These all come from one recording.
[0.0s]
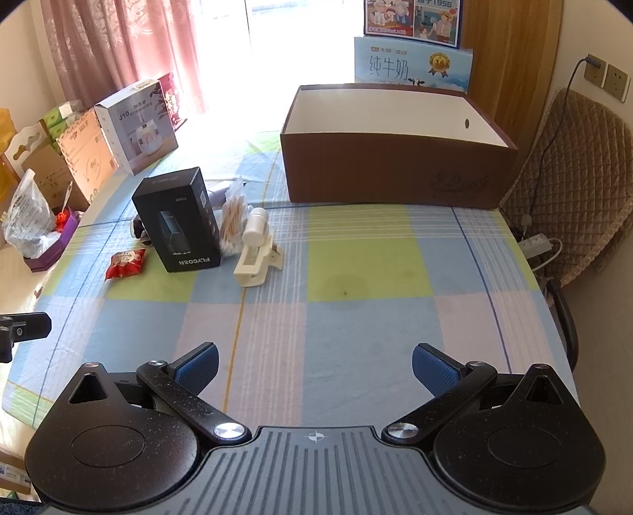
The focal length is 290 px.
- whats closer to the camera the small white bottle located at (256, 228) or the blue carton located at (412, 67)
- The small white bottle
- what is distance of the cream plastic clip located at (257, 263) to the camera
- ~34.3 cm
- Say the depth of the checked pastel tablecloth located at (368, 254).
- ~37.8 cm
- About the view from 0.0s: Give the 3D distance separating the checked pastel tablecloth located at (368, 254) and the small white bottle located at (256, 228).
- ~14.6 cm
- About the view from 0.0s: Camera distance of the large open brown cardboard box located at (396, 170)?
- ~38.6 cm
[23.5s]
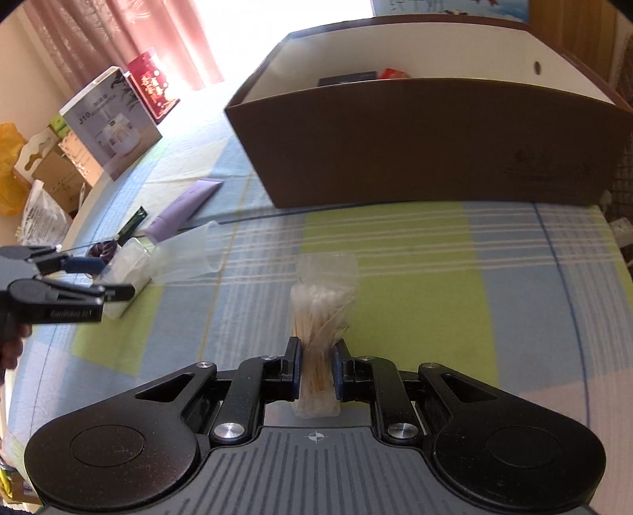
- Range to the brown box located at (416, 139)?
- ~19.2 cm
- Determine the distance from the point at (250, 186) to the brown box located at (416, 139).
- ~19.6 cm
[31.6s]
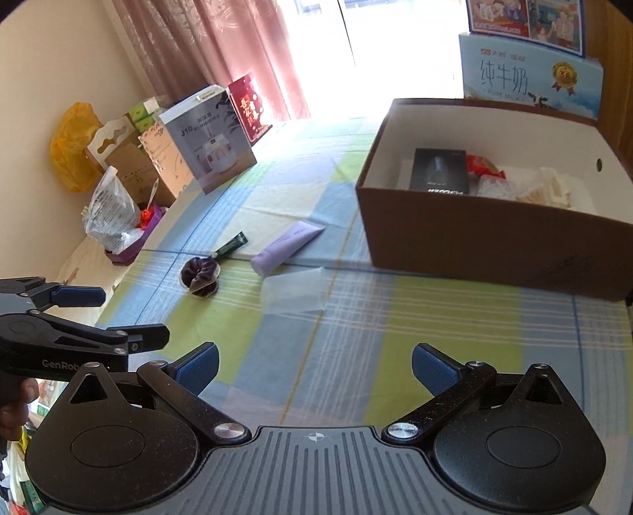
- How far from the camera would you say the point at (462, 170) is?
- ~35.1 cm
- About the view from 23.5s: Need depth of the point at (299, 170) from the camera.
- ~23.9 cm
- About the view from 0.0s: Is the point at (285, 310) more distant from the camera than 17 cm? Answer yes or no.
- Yes
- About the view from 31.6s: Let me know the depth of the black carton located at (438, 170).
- ~36.1 cm
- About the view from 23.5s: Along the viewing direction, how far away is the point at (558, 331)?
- ~16.1 cm
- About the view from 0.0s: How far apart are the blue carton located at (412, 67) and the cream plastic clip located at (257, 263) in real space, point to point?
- ~56.5 cm
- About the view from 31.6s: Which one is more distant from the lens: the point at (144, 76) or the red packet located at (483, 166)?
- The point at (144, 76)
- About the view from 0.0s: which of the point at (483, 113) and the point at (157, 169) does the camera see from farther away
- The point at (157, 169)
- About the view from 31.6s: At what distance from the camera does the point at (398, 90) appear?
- ~141.4 cm
